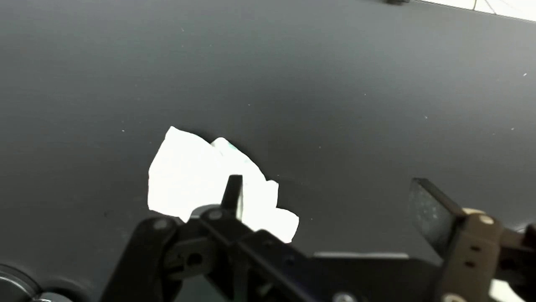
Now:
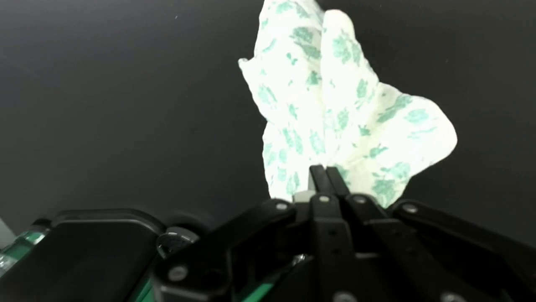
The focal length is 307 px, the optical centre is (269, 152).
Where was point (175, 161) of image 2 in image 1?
[75, 233]
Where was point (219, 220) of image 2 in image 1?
[102, 291]
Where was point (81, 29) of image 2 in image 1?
[21, 106]
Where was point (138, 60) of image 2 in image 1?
[71, 147]
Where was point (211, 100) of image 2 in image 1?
[130, 195]
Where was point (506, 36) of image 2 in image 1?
[346, 214]
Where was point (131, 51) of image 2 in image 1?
[66, 138]
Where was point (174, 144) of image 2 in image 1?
[80, 219]
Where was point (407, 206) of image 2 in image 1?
on the gripper
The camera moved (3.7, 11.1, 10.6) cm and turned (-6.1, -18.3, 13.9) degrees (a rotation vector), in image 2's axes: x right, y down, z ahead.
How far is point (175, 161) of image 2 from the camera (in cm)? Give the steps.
Same point in image 1: (75, 233)
Lens distortion: small
With the camera's turn undone = (75, 233) rotated by (6.1, 18.3, -13.9) degrees = (212, 218)
Shift in y = 218 - 161 = 57 px
Pixels from centre = 218 - 152 = 66 px
Depth = (focal length · move down - pixels from centre · move ahead) / shift = (307 · 11.1 - 66 · 10.6) / 57 = (3407.7 - 699.6) / 57 = 2708.1 / 57 = 47.5 cm
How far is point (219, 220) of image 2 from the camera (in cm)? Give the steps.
Same point in image 1: (102, 291)
Lens distortion: small
With the camera's turn undone = (102, 291) rotated by (6.1, 18.3, -13.9) degrees = (245, 263)
Shift in y = 263 - 220 = 43 px
Pixels from centre = 263 - 152 = 111 px
Depth = (focal length · move down - pixels from centre · move ahead) / shift = (307 · 11.1 - 111 · 10.6) / 43 = (3407.7 - 1176.6) / 43 = 2231.1 / 43 = 51.9 cm
